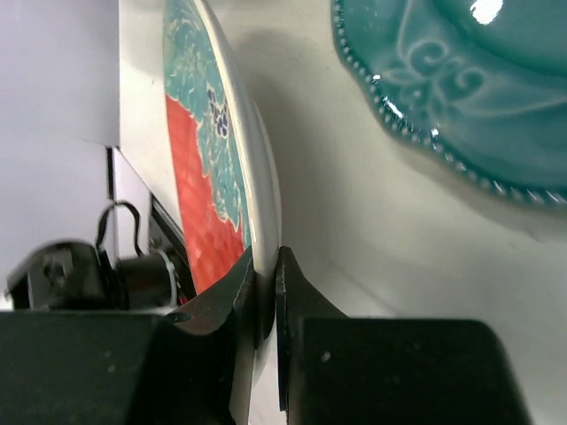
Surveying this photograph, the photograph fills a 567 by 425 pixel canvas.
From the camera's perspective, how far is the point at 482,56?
10.9 centimetres

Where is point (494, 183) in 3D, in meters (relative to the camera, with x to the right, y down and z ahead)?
(0.061, -0.010, 0.099)

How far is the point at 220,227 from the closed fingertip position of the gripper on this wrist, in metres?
0.094

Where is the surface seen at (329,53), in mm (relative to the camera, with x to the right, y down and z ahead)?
(23, -84, 177)

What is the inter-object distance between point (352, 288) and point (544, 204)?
0.107 metres

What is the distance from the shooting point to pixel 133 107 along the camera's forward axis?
47.6 cm

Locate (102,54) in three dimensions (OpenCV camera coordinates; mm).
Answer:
(-278, -250, 525)

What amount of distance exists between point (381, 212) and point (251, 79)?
136 millimetres

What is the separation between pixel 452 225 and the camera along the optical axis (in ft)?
0.446

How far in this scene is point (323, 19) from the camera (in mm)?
177

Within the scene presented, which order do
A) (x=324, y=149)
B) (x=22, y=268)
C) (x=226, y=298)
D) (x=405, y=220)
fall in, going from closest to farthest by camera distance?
(x=226, y=298) → (x=405, y=220) → (x=324, y=149) → (x=22, y=268)

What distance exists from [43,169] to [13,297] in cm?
31.8

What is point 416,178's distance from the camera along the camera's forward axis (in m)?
0.146

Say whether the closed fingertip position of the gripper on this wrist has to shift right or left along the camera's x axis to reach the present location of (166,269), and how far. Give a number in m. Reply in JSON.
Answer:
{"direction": "left", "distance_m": 0.117}

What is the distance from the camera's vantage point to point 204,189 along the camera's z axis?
255mm

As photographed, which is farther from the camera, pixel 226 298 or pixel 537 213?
pixel 537 213

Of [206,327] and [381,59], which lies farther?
[381,59]

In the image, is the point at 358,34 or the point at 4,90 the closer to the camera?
the point at 358,34

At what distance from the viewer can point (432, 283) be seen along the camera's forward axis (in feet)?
0.477

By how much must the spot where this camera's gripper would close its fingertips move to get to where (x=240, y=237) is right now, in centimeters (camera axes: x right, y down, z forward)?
(-1.9, -0.5, 5.2)

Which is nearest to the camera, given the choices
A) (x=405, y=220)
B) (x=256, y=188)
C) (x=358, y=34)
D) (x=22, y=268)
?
(x=256, y=188)

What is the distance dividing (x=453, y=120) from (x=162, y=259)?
330 mm

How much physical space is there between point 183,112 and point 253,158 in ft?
0.516

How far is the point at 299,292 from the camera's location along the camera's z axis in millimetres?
93

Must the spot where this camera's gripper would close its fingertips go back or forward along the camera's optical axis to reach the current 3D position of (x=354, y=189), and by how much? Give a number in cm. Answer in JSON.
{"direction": "forward", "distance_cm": 2.5}

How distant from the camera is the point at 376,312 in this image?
0.565 ft

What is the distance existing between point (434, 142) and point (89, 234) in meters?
0.674
